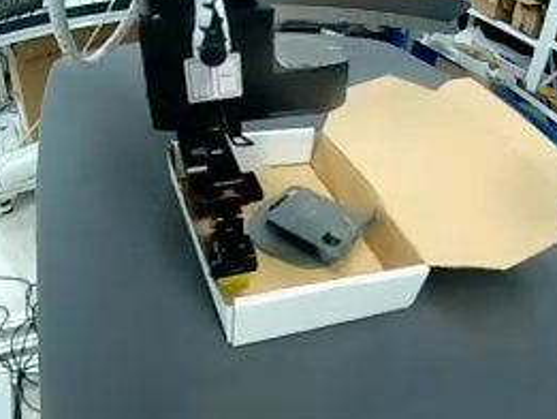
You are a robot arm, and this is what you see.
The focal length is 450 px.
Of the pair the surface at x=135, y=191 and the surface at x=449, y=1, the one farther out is the surface at x=449, y=1.
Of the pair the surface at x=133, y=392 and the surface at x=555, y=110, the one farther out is the surface at x=555, y=110.
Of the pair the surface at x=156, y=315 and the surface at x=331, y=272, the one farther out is the surface at x=331, y=272.
